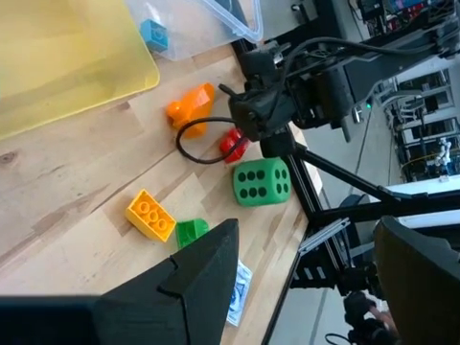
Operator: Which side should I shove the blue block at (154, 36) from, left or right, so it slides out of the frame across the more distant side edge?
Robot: left
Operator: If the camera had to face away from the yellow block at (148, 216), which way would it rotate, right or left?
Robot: right
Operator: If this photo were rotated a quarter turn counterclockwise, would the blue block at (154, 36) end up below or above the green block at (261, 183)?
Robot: below
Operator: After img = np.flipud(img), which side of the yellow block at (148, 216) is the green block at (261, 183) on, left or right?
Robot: right
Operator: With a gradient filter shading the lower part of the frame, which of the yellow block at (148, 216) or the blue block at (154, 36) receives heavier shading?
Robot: the yellow block
